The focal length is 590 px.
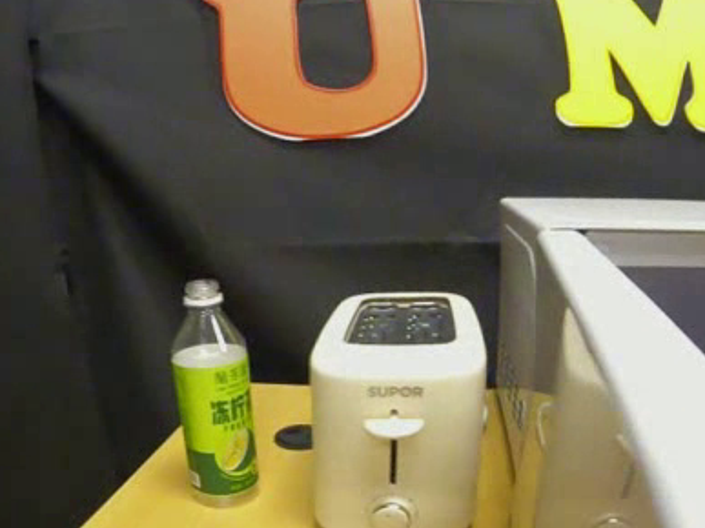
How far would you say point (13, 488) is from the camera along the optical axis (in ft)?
2.029

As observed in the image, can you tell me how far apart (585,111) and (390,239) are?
1.057 ft

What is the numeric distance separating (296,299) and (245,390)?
30.6 cm

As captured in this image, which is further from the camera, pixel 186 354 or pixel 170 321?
pixel 170 321

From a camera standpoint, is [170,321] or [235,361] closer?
[235,361]

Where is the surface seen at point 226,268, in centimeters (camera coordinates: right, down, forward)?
(-15.7, 0.5, 71.9)

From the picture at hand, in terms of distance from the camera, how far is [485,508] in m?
0.401

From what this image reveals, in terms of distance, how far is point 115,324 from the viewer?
739 millimetres

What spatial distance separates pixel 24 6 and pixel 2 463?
701 mm

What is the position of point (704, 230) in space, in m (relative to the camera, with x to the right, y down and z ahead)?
(0.235, -0.031, 0.338)

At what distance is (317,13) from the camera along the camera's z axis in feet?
2.267

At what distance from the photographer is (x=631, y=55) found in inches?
26.73

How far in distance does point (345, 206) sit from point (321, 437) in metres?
0.404

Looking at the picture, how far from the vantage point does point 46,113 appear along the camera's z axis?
0.683 meters

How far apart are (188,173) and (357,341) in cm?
42.0

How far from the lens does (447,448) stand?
0.352 metres

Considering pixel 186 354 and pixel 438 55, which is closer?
pixel 186 354

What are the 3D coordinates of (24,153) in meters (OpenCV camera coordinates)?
(-0.411, -0.171, 0.649)

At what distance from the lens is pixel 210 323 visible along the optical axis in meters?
0.413

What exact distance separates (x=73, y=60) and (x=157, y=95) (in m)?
0.139

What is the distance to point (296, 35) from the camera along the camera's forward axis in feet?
2.269
